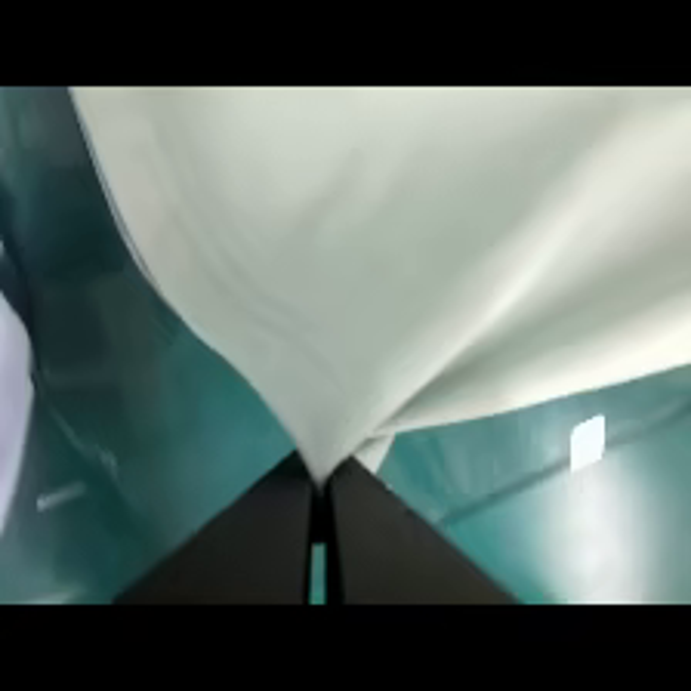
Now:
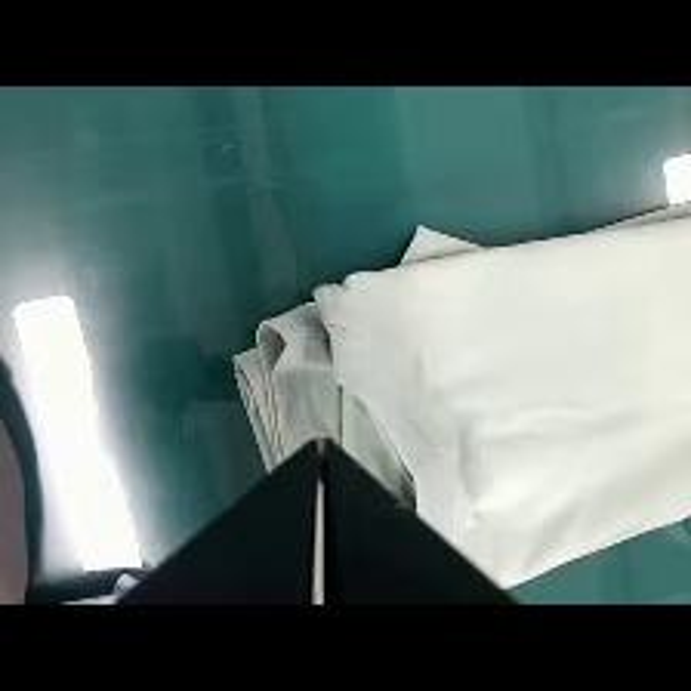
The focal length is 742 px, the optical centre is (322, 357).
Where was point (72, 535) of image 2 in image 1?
out of view
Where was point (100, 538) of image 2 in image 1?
out of view
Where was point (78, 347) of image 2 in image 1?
out of view
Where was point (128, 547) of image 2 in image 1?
out of view
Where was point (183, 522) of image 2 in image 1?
out of view
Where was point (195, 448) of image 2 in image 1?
out of view
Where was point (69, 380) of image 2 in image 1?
out of view
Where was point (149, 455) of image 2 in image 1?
out of view
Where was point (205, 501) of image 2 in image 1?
out of view
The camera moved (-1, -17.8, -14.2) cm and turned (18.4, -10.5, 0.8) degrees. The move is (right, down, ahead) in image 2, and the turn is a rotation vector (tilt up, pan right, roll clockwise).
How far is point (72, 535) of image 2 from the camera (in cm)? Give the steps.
Same point in image 1: out of view, so can't triangulate
Depth by eye ≈ 38.9 cm
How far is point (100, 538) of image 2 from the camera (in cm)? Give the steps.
Same point in image 1: out of view, so can't triangulate
Depth by eye ≈ 39.2 cm
